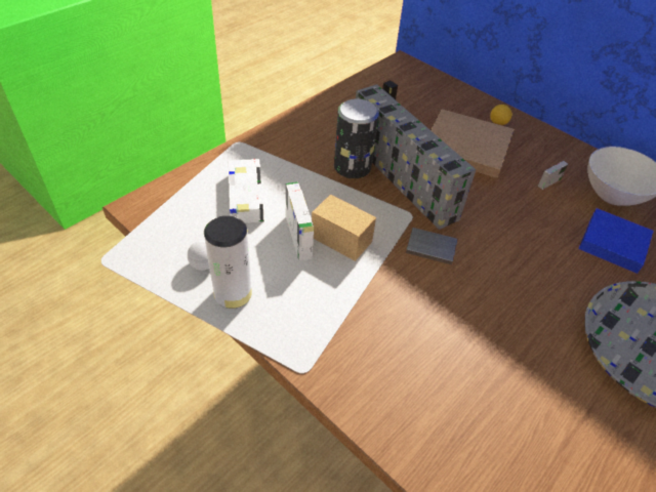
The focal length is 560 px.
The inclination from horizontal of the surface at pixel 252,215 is 90 deg.
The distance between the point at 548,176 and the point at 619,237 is 15.3 cm.
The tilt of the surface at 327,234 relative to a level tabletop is 90 deg.
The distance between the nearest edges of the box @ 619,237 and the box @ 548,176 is 9.1 cm.
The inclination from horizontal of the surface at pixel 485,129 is 0 deg.
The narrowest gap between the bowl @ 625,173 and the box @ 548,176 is 3.1 cm.
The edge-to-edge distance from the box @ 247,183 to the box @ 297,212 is 3.4 cm.
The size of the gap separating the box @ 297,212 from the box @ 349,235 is 0.8 cm.
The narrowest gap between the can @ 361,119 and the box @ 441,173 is 0.6 cm.
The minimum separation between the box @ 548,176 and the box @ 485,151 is 6.9 cm.
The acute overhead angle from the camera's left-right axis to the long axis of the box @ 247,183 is 82 deg.
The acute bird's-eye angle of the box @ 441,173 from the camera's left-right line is 58 deg.
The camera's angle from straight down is 42 deg.
